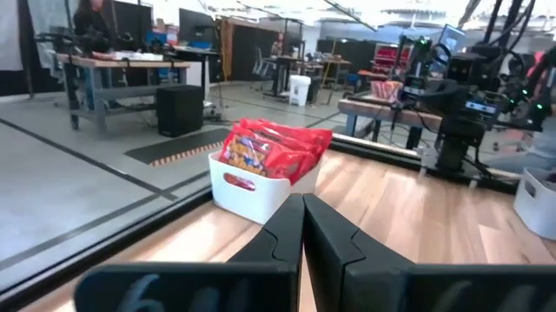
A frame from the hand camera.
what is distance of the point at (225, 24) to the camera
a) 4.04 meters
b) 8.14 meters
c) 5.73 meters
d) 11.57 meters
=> c
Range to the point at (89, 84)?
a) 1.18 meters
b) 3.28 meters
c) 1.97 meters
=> b
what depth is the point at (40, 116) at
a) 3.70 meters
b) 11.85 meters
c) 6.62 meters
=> a
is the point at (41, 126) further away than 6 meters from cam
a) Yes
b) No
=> b
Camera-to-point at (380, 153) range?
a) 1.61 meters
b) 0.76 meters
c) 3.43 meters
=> b
